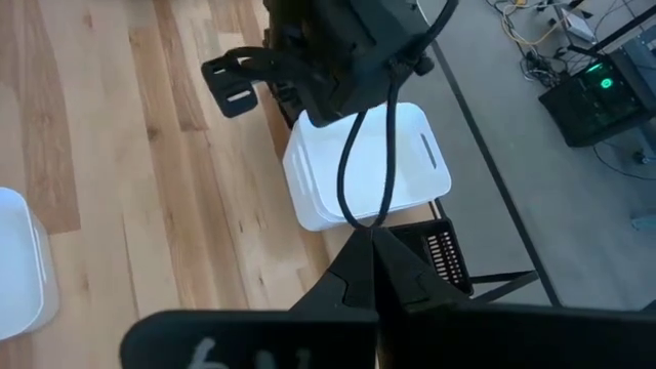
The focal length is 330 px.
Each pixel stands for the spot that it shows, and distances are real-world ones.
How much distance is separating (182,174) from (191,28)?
10.71 inches

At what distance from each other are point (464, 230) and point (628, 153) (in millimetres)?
2061

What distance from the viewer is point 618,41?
277.8 centimetres

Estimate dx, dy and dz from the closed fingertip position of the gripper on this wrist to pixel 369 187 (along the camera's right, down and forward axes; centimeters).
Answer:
(4.7, -1.7, 39.9)

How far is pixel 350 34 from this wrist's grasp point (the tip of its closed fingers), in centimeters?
14.9

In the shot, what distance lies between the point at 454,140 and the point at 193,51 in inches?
67.29

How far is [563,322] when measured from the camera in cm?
3.5

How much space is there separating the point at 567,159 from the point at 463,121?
92.3 cm

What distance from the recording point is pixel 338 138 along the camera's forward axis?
0.48 meters

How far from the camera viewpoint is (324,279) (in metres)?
0.07

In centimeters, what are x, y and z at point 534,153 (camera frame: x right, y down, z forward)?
(136.5, -22.3, 223.1)

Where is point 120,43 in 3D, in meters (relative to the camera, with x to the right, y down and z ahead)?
(-0.324, -0.219, 0.504)

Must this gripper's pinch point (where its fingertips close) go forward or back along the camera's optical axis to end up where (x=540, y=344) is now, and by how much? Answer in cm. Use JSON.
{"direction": "back", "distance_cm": 7.3}

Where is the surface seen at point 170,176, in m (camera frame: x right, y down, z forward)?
(-0.225, -0.013, 0.462)

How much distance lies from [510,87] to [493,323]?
2797 millimetres

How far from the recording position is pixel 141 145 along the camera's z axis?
0.46m

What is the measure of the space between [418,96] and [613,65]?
4.400 feet

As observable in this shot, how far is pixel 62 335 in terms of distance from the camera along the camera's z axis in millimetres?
357

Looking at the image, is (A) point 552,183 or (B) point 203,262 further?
(A) point 552,183

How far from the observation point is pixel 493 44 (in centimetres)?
255.0

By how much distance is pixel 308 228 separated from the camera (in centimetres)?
47.6

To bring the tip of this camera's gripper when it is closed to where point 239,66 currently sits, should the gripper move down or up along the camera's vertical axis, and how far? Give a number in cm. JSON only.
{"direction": "up", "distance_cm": 12.7}

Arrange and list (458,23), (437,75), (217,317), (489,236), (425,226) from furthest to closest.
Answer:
1. (458,23)
2. (437,75)
3. (489,236)
4. (425,226)
5. (217,317)

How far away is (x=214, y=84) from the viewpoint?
0.29 meters

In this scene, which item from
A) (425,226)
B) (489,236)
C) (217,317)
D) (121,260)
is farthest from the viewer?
(489,236)

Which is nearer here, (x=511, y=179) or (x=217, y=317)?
(x=217, y=317)

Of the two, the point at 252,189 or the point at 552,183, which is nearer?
the point at 252,189
